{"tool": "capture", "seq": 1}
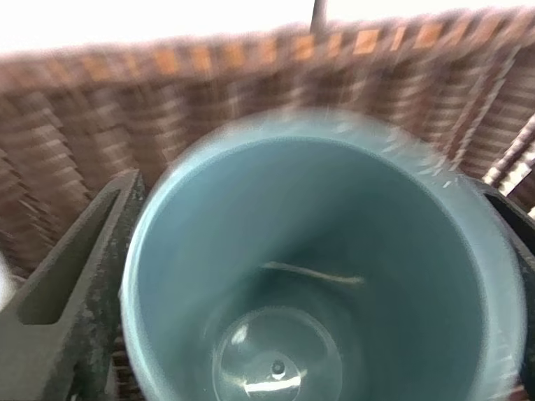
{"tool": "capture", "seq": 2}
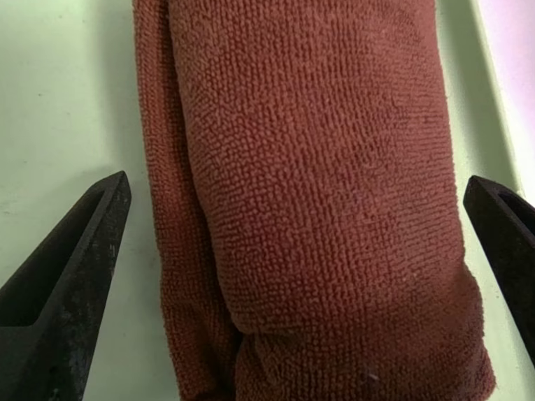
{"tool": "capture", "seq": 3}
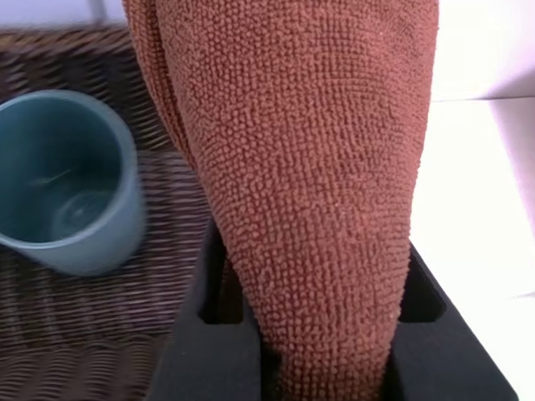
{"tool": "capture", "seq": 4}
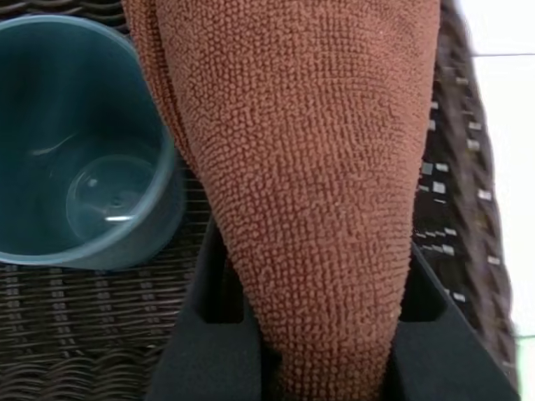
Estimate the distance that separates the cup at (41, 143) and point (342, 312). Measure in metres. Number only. 0.166
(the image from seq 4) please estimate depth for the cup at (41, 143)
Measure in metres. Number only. 0.189
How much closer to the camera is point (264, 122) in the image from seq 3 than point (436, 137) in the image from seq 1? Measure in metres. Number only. 0.109
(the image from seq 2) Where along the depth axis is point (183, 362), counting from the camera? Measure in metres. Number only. 0.116
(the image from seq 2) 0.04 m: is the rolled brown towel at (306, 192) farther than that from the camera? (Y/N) Y
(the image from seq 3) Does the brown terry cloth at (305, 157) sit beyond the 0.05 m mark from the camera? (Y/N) Y
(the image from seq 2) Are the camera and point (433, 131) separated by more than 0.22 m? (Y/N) N
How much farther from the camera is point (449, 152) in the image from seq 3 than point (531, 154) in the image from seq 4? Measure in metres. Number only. 0.091
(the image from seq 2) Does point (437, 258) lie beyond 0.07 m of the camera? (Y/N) Y
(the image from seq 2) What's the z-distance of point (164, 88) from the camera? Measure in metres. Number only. 0.109
